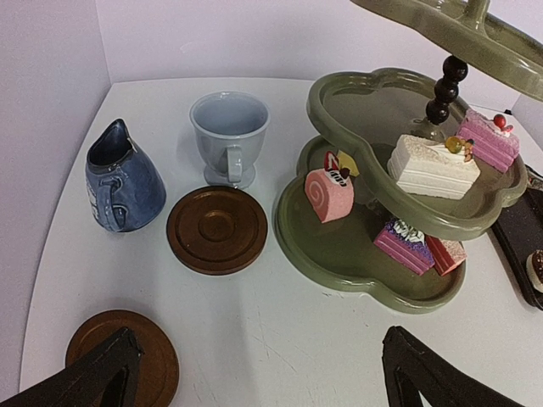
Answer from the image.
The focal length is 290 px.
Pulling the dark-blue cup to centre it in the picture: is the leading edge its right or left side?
Right
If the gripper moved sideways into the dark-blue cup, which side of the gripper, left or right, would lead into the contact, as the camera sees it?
Left
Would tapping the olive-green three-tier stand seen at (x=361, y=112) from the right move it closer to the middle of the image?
Yes
